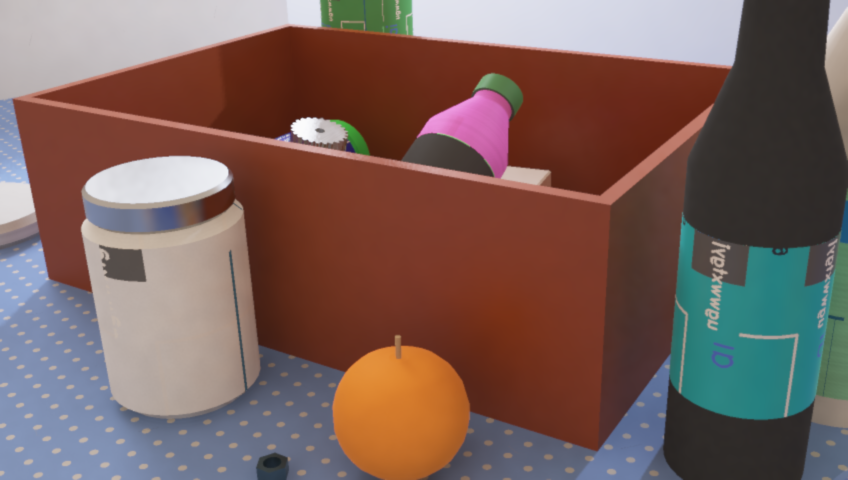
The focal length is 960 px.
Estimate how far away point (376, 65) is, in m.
0.73
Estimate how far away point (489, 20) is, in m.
2.83
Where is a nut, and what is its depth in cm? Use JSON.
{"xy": [272, 467], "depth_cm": 42.8}
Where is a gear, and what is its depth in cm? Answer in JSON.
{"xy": [319, 134], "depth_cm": 65.3}
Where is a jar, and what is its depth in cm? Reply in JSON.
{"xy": [171, 285], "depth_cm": 43.4}
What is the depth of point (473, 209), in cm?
42.3
